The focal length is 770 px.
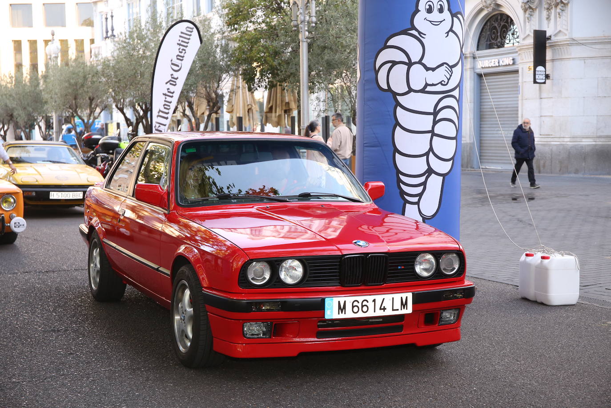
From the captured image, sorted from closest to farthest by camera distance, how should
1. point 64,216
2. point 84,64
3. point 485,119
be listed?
point 64,216 → point 485,119 → point 84,64

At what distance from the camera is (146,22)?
33469 mm

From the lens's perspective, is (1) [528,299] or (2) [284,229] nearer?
(2) [284,229]

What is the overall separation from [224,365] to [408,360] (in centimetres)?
115

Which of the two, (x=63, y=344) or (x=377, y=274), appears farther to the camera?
(x=63, y=344)

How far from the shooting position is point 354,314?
4.25 m

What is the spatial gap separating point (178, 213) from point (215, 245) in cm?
77

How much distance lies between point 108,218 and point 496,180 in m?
17.5

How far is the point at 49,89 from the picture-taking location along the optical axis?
133 feet

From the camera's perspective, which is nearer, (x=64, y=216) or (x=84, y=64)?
(x=64, y=216)

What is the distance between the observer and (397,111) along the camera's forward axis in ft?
23.4

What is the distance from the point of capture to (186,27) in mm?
14492

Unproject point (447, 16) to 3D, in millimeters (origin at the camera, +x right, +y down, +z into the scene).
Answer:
(1304, -1721, 7094)

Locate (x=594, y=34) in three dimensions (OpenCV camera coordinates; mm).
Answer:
(8646, -5071, 23094)

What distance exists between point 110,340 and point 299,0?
1568 cm

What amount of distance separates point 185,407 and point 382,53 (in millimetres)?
4197

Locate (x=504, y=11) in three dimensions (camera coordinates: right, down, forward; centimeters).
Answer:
(669, -646, 2602)

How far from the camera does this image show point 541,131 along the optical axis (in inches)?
952

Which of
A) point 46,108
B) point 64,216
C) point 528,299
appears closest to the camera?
point 528,299

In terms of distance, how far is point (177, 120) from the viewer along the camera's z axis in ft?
135

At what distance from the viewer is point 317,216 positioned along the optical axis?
4.87 metres

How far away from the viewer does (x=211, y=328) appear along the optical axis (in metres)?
4.34

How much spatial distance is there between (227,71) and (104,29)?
3266cm
